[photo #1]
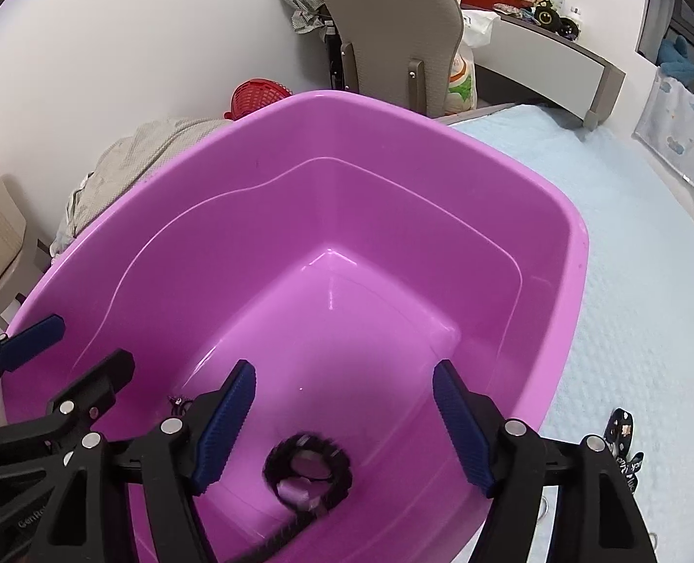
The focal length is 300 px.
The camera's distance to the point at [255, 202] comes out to 25 cm.
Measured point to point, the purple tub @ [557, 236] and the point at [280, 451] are 27 cm apart.
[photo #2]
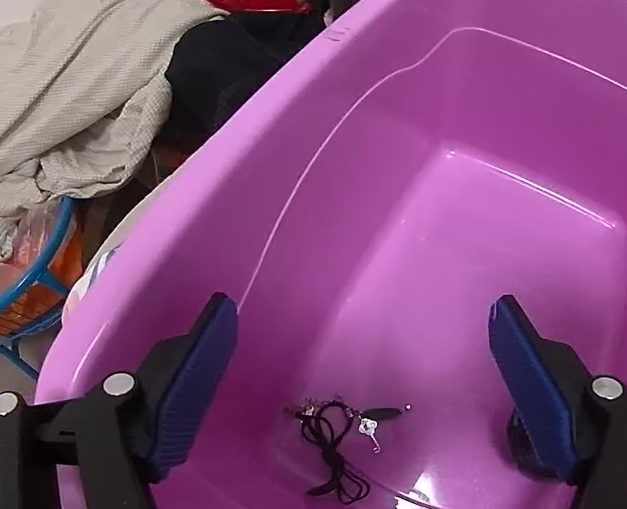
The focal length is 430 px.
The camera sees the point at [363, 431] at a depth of 26 cm.
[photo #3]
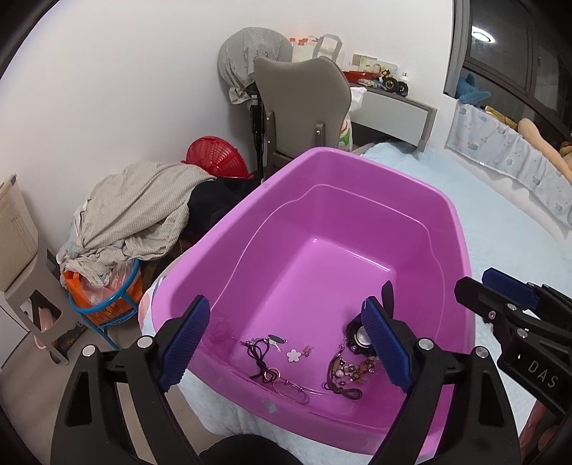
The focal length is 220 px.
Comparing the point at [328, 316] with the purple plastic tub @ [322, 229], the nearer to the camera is the point at [328, 316].
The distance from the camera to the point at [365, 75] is 81 cm.
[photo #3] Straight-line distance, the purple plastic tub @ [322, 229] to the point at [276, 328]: 21 cm.
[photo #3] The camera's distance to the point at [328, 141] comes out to 81 cm.
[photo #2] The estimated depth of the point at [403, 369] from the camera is 27 cm.
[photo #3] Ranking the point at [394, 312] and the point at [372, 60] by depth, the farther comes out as the point at [372, 60].
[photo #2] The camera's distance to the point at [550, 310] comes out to 28 cm.
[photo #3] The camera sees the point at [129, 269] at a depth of 60 cm.
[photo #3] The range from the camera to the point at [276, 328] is 31 cm.
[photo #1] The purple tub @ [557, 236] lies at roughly 15 cm from the camera.
